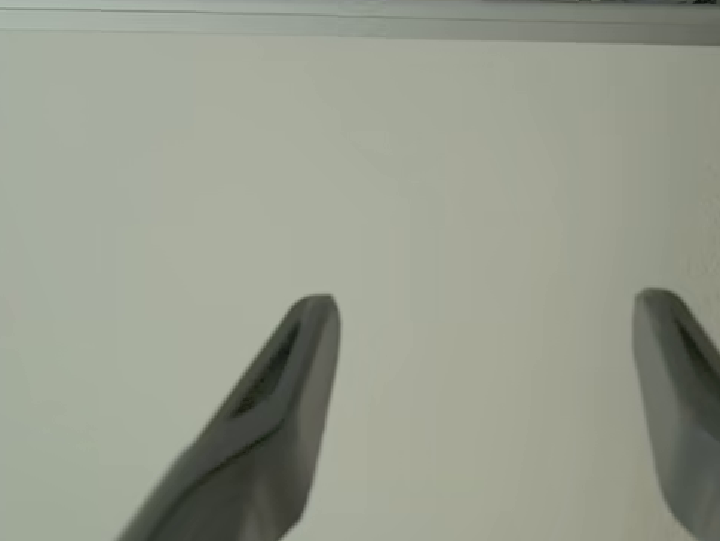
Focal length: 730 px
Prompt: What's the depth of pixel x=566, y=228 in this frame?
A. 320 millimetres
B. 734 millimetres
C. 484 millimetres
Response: B

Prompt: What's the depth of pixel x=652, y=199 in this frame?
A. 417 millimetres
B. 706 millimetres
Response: B

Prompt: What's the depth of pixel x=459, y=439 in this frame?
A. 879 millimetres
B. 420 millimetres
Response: A

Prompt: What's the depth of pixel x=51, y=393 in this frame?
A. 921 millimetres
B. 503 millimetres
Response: A

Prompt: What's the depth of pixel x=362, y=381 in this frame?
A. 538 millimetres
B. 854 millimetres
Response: B

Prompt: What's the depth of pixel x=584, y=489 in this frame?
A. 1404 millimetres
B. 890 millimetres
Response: B

